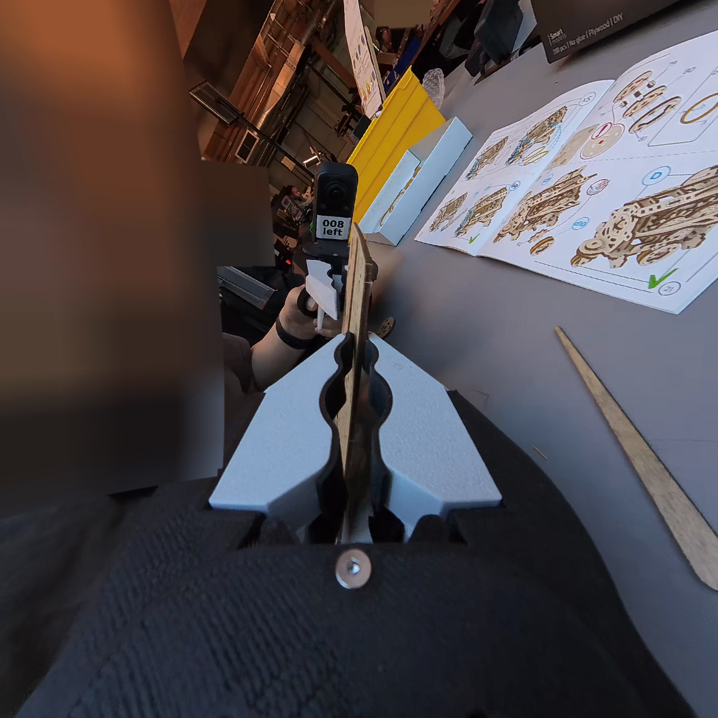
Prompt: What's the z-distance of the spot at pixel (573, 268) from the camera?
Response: 16.0 cm

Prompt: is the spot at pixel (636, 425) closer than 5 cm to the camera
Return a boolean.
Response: False

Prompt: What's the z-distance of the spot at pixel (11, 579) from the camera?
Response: 18.1 cm

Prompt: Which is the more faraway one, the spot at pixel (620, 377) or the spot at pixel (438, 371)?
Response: The spot at pixel (438, 371)

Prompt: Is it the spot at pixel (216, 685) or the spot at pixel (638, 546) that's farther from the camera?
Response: The spot at pixel (638, 546)

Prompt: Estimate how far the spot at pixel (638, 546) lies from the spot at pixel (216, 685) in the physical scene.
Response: 11.6 cm

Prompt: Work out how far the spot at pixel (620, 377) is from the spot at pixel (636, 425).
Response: 2.0 cm

